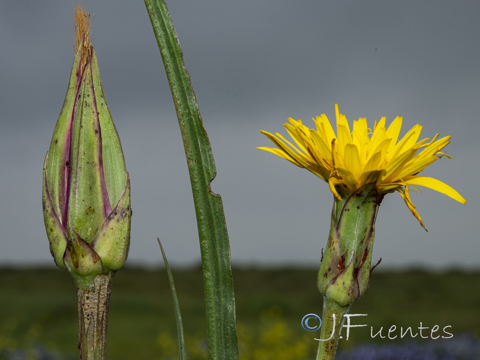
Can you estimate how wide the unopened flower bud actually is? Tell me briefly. 1.3 centimeters, roughly.
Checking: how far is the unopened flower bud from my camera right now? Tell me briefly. I'd say 12.3 centimeters.
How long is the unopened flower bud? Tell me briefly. It measures roughly 4.2 centimeters.
